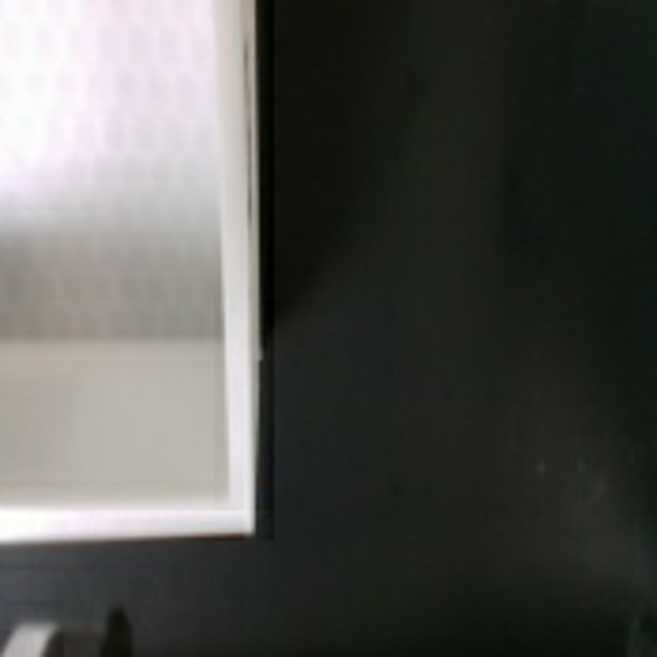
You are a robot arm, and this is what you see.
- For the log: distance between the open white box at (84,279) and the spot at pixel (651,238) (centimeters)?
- Looks like 14.9cm.
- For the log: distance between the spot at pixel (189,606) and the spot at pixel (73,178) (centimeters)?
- Looks like 8.0cm.
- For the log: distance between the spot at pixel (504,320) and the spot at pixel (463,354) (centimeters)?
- Looks like 1.2cm.
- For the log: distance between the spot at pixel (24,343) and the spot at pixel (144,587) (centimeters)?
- Looks like 5.3cm.
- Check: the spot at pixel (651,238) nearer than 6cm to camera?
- nope
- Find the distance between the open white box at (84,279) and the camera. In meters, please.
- Maybe 0.151m.
